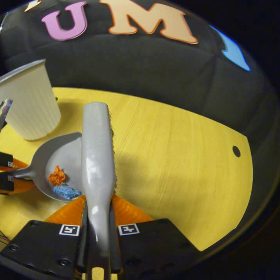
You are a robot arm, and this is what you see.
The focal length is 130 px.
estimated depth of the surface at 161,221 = 0.076 m.
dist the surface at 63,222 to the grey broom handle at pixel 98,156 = 0.078 m.
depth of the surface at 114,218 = 0.085 m.
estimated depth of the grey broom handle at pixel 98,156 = 0.114 m.
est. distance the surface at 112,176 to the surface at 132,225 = 0.057 m.
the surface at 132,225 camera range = 0.070 m.
